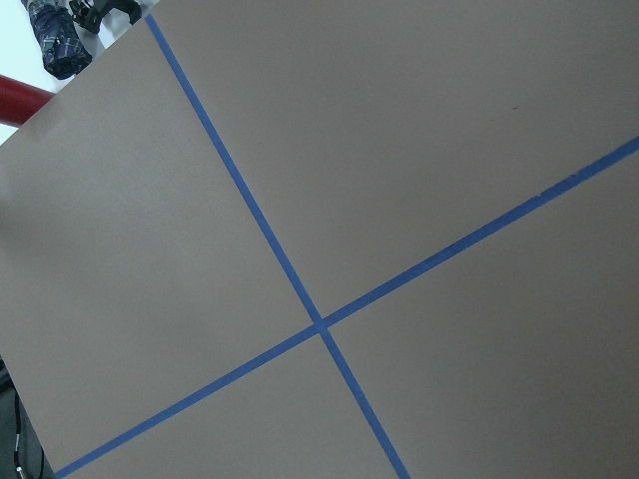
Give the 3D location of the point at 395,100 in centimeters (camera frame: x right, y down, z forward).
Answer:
(7.2, -13.5, 44.1)

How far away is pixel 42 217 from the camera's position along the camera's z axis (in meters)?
0.577

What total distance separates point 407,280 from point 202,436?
0.938ft

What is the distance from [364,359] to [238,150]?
25.3cm

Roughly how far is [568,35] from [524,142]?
0.315ft

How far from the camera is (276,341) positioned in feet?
1.582

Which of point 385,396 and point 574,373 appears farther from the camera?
point 385,396

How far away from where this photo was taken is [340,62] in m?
0.458

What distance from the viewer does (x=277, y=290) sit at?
481mm

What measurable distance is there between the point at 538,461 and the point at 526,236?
198mm

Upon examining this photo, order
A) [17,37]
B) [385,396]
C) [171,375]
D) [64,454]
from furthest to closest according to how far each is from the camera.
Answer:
[17,37]
[64,454]
[171,375]
[385,396]

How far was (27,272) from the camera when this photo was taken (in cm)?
58.6

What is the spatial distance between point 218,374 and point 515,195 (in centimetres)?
35.1

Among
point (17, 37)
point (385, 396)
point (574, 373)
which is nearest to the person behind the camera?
point (574, 373)

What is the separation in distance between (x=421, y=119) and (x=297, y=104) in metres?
0.127

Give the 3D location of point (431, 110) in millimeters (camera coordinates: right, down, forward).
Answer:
(104, -123, 431)

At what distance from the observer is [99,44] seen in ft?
2.158

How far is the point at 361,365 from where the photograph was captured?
1.490 feet

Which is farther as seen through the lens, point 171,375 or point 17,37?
point 17,37

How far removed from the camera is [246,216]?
49.1cm

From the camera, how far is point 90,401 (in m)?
0.558

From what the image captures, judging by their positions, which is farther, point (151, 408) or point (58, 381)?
point (58, 381)

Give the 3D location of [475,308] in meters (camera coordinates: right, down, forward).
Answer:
(0.141, 0.060, 0.421)
